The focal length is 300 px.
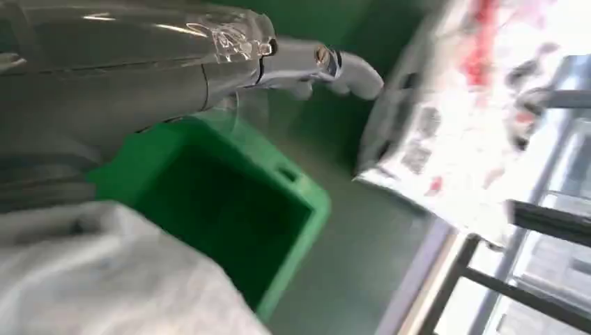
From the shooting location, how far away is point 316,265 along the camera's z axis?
15.32 inches

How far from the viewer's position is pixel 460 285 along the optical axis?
2.320m

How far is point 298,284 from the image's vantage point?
372 mm
